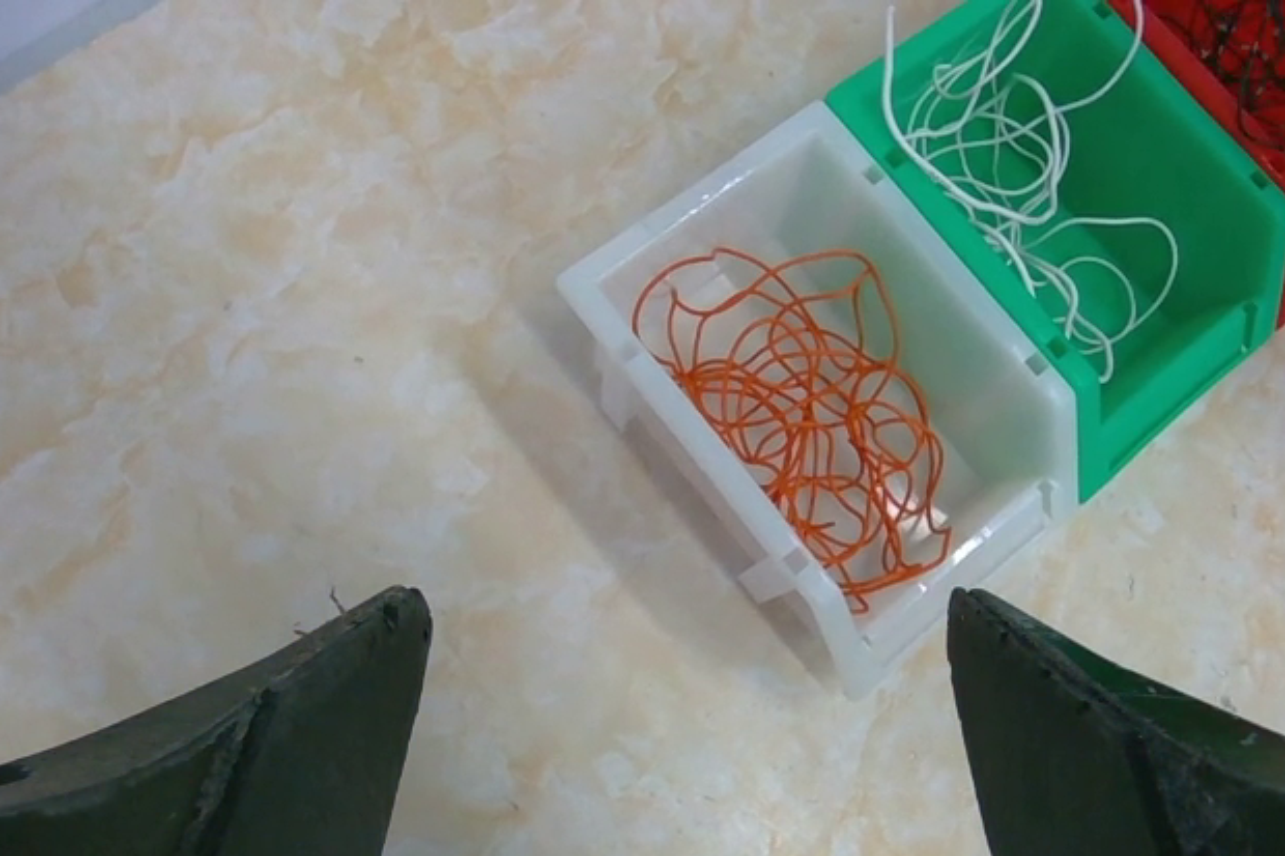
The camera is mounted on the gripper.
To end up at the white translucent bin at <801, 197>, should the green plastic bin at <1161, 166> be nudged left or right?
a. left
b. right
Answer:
a.
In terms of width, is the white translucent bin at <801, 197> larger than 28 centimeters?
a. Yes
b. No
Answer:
b.
